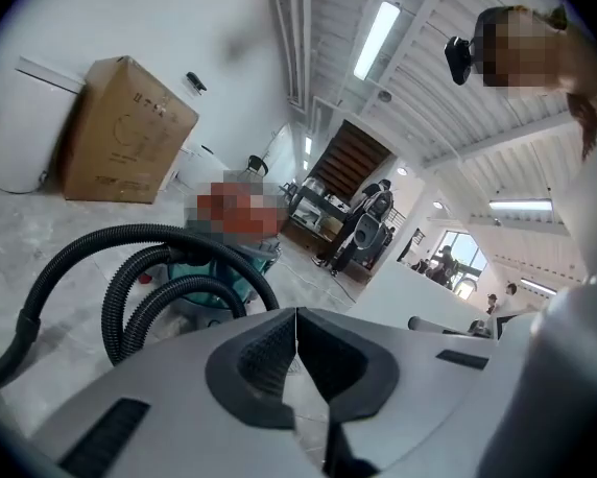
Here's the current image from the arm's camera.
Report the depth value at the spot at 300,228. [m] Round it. About 2.81 meters.
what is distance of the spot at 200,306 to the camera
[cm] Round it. Close to 38 centimeters.
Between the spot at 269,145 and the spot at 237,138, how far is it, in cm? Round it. Straight line: 145 centimeters.
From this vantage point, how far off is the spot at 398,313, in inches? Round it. I'd say 27 inches.
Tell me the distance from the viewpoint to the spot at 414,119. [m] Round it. Approximately 1.88 meters.
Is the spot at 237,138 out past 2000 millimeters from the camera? Yes
